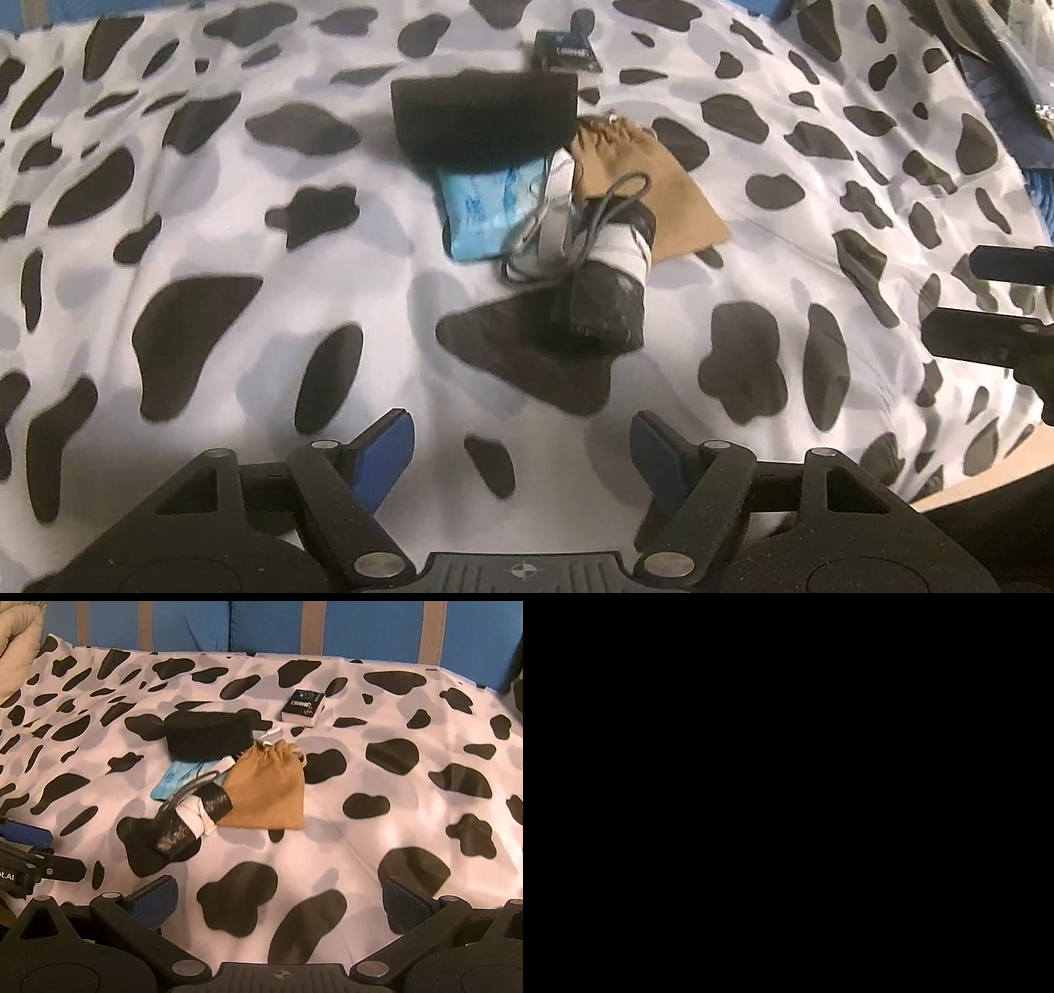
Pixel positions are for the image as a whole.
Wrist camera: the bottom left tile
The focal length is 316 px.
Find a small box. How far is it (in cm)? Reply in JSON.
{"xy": [303, 706], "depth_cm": 45.1}
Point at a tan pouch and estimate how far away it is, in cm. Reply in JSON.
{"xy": [272, 790], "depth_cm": 34.2}
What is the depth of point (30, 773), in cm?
40.2
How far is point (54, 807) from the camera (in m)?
0.34
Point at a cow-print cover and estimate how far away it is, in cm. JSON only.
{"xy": [433, 780], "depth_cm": 34.5}
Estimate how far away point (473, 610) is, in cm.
39.8
